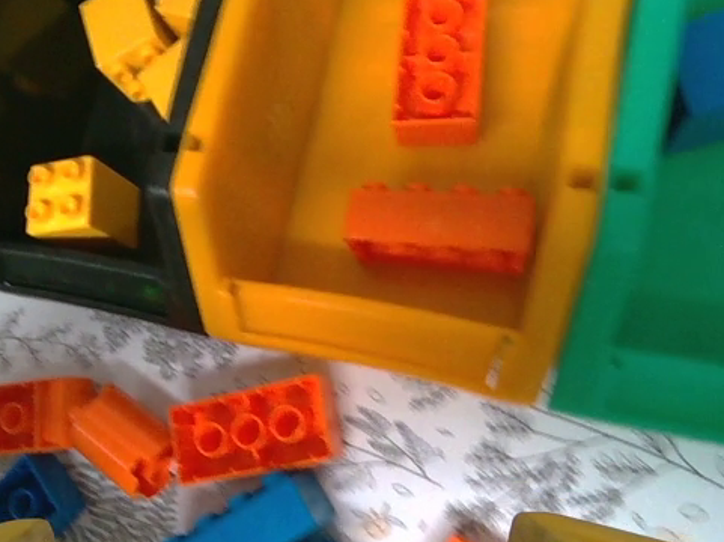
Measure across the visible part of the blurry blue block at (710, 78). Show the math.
Physical size: about 4.0 cm
Edges: (710, 14), (710, 142)
Apparent size = 142 - 14 = 128 px
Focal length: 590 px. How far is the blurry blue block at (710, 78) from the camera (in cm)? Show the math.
Distance = focal length * physical size / apparent size = 590 * 4.0 / 128 = 18.4 cm
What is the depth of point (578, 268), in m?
0.15
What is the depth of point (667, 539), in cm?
19.3
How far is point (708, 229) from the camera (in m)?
0.20
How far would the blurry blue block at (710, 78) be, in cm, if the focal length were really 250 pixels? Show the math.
Distance = focal length * physical size / apparent size = 250 * 4.0 / 128 = 7.8 cm
